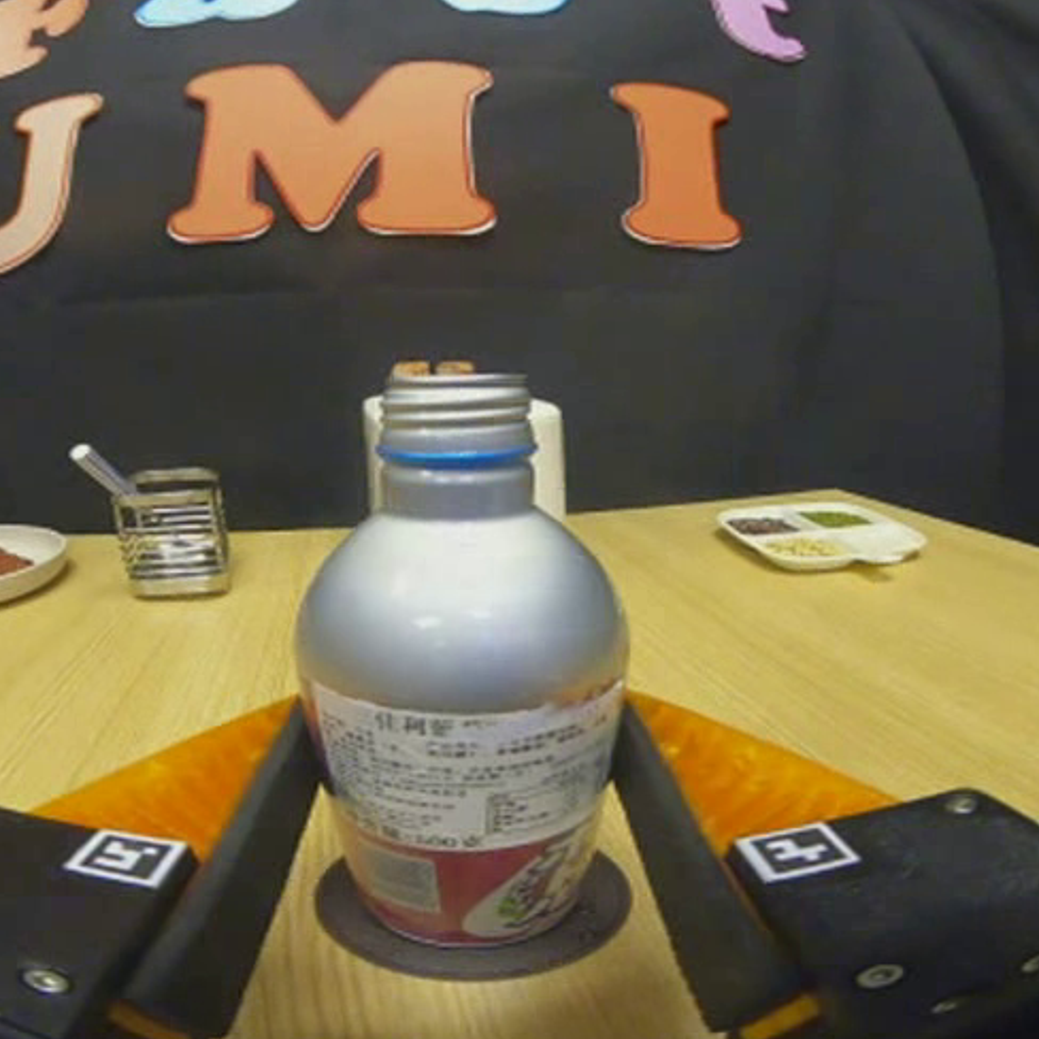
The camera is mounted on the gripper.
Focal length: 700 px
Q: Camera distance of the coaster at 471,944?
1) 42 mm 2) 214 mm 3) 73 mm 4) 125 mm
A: 4
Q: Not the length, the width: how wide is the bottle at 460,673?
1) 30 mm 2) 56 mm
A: 2
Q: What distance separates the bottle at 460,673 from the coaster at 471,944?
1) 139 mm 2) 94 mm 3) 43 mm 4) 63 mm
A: 2
